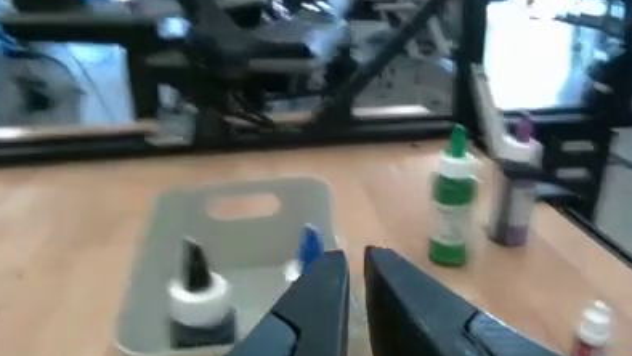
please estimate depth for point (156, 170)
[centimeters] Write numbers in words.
sixty-seven centimetres

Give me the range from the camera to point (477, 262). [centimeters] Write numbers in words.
forty-six centimetres

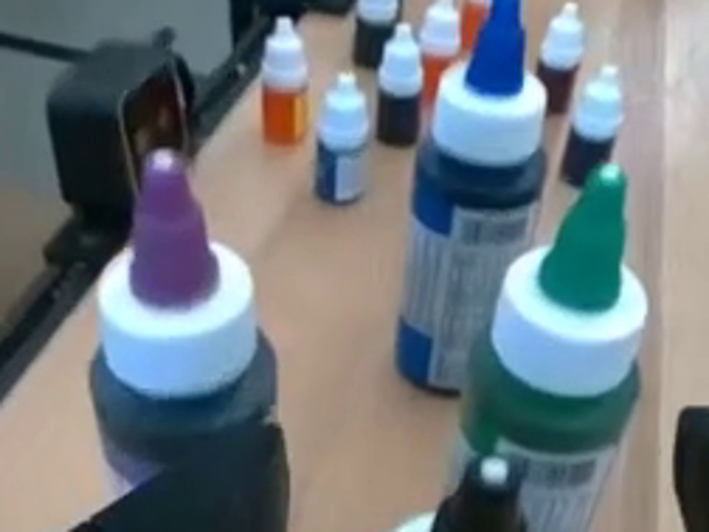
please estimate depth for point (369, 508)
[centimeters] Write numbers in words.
twenty-four centimetres

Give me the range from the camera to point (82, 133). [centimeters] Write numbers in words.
thirty centimetres

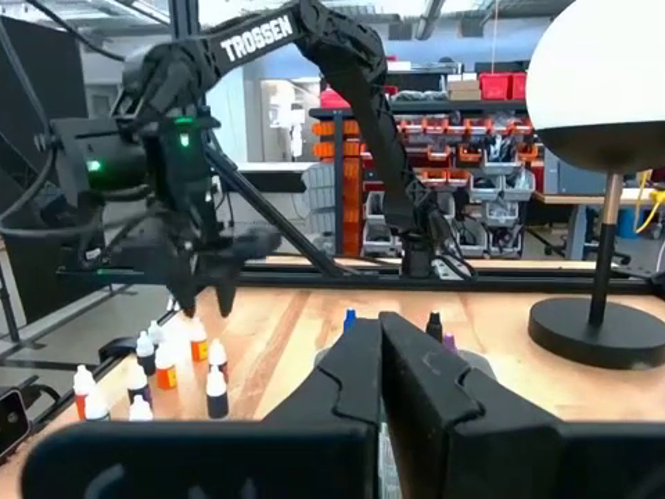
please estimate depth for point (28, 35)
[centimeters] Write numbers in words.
two hundred forty-five centimetres

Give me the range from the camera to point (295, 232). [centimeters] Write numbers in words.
seventy-three centimetres

